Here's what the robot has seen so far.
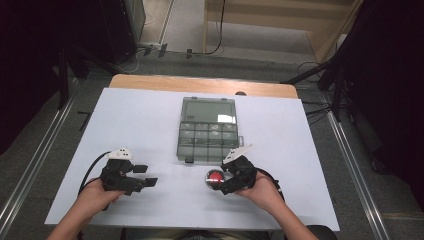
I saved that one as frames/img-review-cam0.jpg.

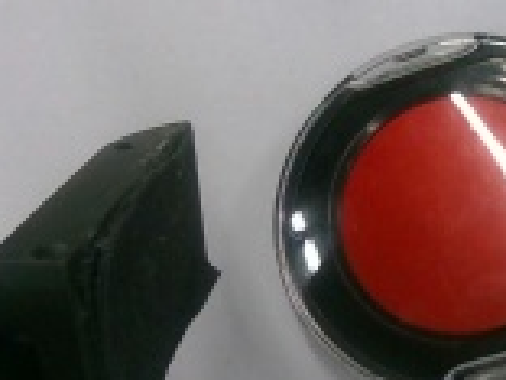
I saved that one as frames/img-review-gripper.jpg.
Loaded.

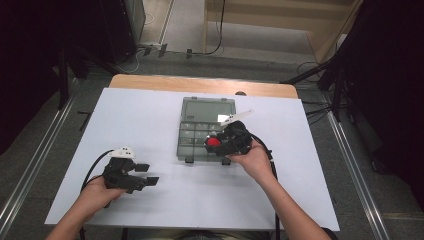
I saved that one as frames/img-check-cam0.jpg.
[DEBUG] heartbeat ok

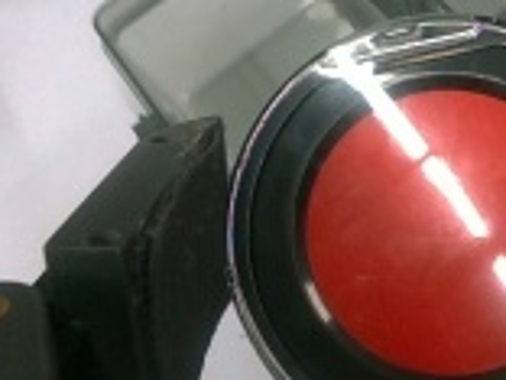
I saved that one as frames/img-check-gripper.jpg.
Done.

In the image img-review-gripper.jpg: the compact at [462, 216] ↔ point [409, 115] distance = 2.0 cm
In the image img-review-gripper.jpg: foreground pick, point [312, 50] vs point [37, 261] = point [37, 261]
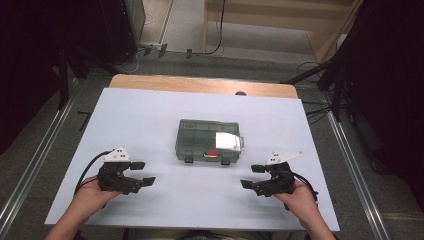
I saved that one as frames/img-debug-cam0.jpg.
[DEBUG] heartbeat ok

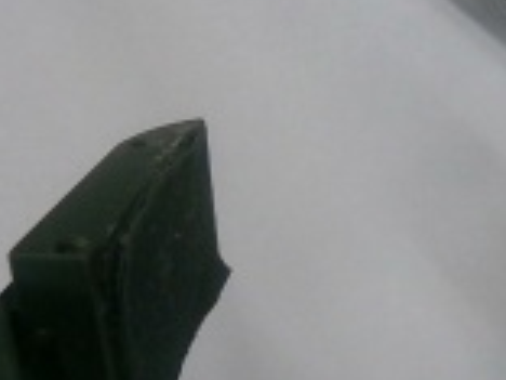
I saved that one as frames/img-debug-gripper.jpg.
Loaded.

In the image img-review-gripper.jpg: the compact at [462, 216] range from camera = 11.0 cm
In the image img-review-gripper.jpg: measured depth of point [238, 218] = 13.3 cm
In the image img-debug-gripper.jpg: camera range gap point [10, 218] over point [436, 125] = 4.8 cm
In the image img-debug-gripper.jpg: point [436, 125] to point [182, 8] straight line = 9.4 cm
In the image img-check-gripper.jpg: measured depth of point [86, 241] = 7.1 cm
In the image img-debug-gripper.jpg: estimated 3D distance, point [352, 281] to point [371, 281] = 0.5 cm
